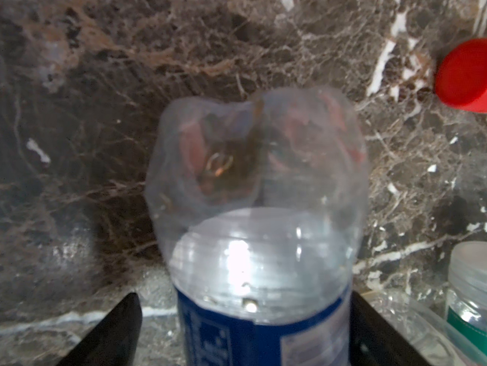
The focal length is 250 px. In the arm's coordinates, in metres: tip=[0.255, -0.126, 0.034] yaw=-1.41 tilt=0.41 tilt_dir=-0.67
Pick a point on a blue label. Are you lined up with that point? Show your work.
Blue label: pixel (243, 356)
Where the gripper would land: (221, 268)
Error right in the picture: about -0.009 m (measured parallel to the ground, though from here the point appears right of the landing spot)
Error up in the picture: about 0.014 m (measured parallel to the ground, though from here the point appears below the landing spot)
Picture right, in the arm's axes = (cos(yaw), sin(yaw)) = (cos(-1.41), sin(-1.41)) = (0.160, -0.987)
Picture up, in the arm's axes = (-sin(yaw), cos(yaw)) = (0.987, 0.160)
Move = error right * picture right + error up * picture up = -0.009 * (0.160, -0.987) + 0.014 * (0.987, 0.160) = (0.012, 0.011) m
New position = tip + move = (0.255, -0.126) + (0.012, 0.011) = (0.267, -0.115) m
Distance to move = sqrt(0.012^2 + 0.011^2) = 0.016 m
Lined up (within 0.02 m)? 0.016 < 0.02, so yes
